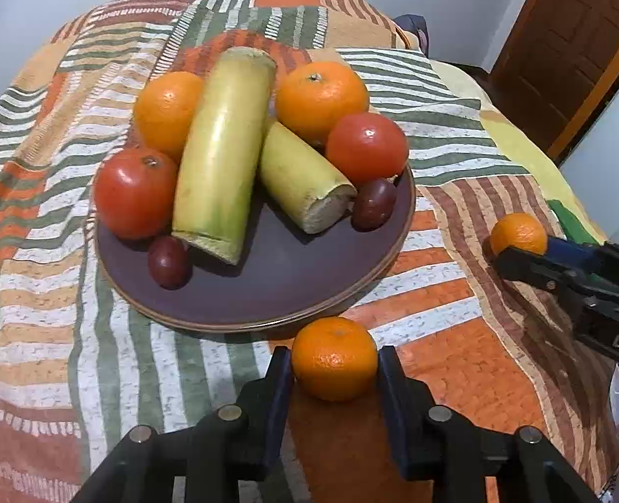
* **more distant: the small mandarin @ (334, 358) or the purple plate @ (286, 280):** purple plate
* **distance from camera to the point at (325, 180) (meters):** 0.141
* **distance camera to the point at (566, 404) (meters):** 0.106
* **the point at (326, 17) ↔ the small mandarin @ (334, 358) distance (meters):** 0.473
